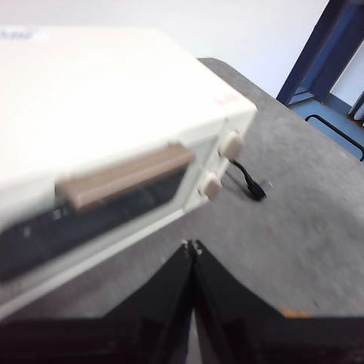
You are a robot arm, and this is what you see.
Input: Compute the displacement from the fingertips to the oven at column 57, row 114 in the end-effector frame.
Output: 11.6 cm left, then 2.2 cm up, then 19.2 cm forward
